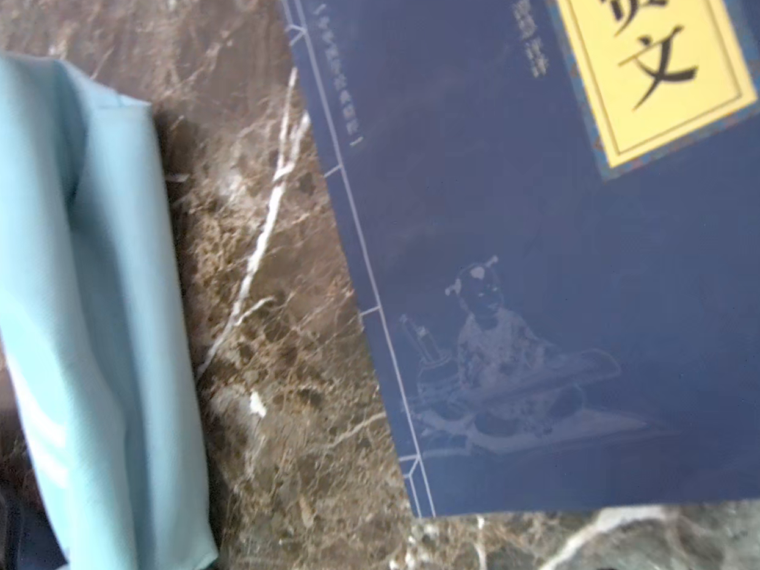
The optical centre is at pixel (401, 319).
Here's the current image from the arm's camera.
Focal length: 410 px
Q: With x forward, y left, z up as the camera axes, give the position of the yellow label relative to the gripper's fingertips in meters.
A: (0.014, -0.065, 0.129)
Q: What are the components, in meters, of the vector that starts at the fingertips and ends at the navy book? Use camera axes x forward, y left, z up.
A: (0.019, -0.070, 0.053)
